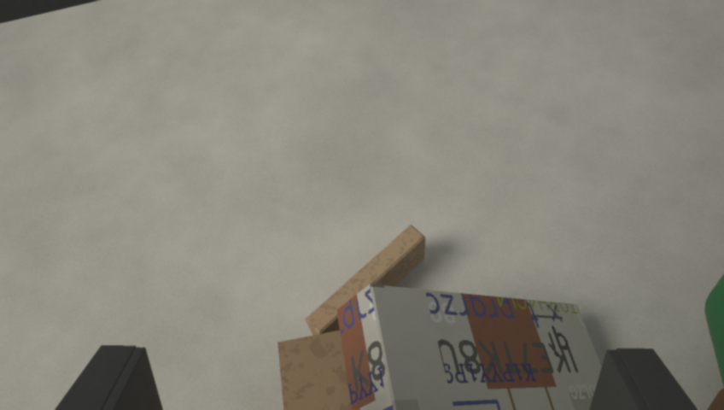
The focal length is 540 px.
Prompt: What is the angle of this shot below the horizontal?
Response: 59 degrees

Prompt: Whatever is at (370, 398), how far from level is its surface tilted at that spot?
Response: 54 degrees

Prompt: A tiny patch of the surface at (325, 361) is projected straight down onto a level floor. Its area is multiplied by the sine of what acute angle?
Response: 90 degrees

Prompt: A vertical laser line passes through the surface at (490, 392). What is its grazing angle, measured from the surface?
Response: 54 degrees

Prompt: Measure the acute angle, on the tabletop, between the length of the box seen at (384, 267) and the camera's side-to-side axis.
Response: 43 degrees

